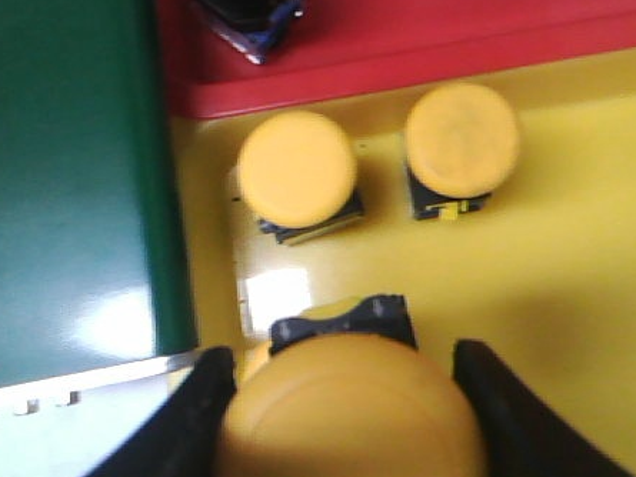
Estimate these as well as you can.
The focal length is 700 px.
Operator: Report the point-to-point distance between the yellow button near (349,454) and the yellow tray near (632,312). Measure in mm. No need to be exact. Leave out the unit.
Robot: 235
Operator: The surface at (175,310) to the surface at (5,410), how far? Measure in mm. No need to be exact. Leave out the unit.
Robot: 65
Operator: Tell me how far it is between the surface at (239,396) and the surface at (177,9). Measure in mm. No need to be exact. Leave out the unit.
Robot: 240
Operator: Between the surface at (175,310) and the surface at (239,396), which is nearer the lens?
Robot: surface at (239,396)
Operator: Which is further into the scene, the yellow tray near (632,312) or the yellow button near (349,454)?
Robot: yellow tray
